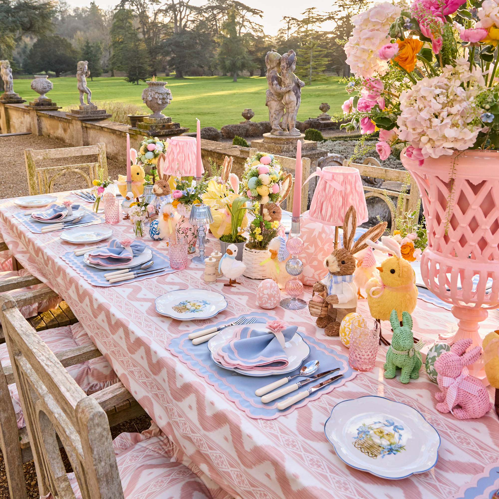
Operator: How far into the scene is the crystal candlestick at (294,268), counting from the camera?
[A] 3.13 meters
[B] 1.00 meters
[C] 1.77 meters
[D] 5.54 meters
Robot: C
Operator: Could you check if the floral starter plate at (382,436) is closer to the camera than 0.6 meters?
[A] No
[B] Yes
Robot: A
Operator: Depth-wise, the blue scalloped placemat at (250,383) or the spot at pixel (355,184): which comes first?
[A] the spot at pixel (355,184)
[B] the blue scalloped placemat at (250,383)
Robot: B
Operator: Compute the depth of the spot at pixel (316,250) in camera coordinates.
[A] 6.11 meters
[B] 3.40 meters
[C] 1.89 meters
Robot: C
